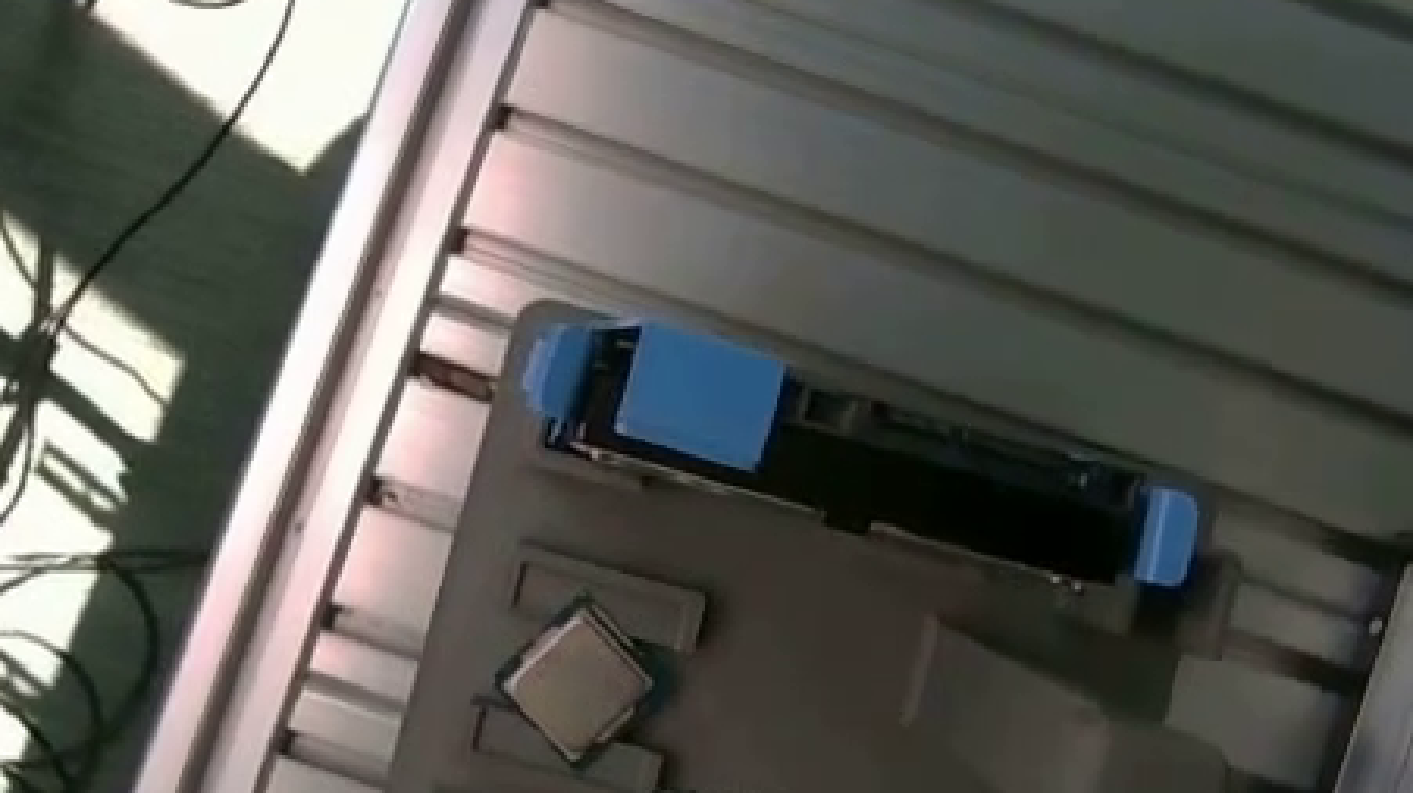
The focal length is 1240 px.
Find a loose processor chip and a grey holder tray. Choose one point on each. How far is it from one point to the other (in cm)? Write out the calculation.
Loose processor chip: at (581, 684), depth ≈ 35.3 cm
Grey holder tray: at (809, 647), depth ≈ 36.6 cm
Gap across the image ≈ 6.8 cm
Depth gap = 36.6 − 35.3 = 1.3 cm
Distance = √(gap across the image² + depth gap²) = √(6.8² + 1.3²) = 6.9 cm
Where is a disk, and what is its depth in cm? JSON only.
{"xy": [872, 471], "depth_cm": 22.1}
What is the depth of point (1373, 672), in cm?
36.5
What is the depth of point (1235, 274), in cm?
38.1
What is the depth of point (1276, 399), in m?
0.380
